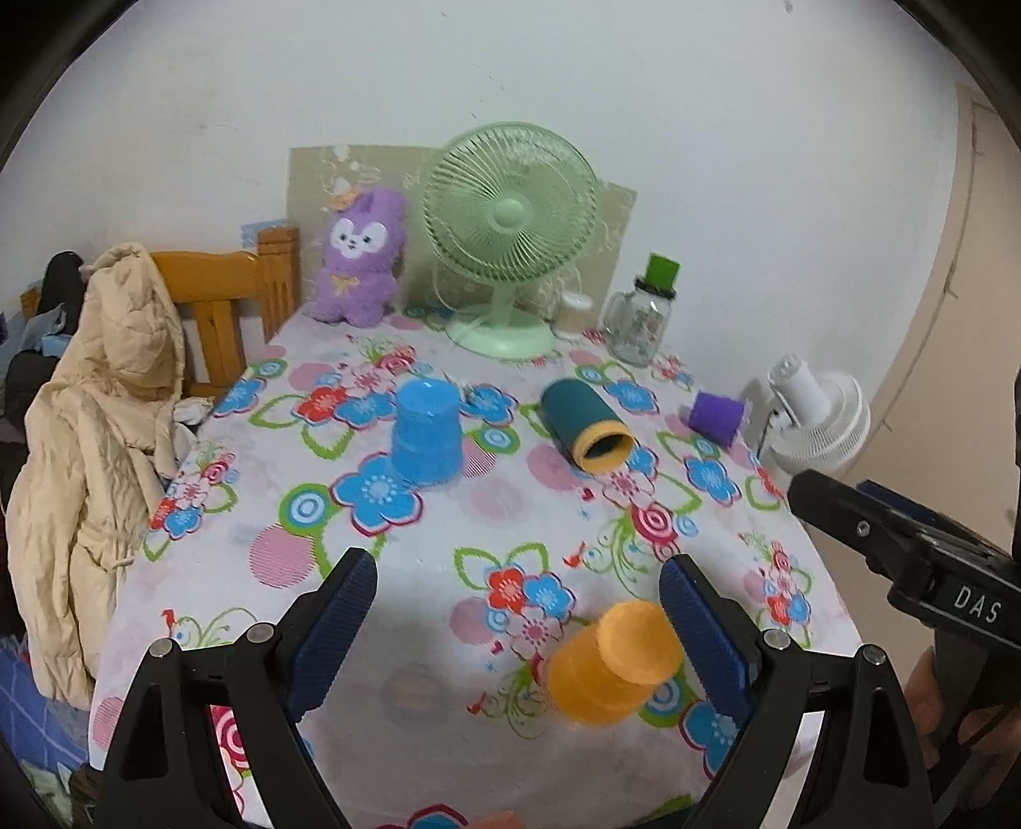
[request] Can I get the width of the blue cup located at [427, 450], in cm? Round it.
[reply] 6 cm
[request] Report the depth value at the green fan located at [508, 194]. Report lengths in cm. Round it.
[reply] 38 cm
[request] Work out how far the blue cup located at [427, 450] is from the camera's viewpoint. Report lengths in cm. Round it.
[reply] 32 cm
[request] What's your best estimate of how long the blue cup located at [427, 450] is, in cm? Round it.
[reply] 9 cm
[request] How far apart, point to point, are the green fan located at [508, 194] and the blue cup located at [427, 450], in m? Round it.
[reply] 0.30 m
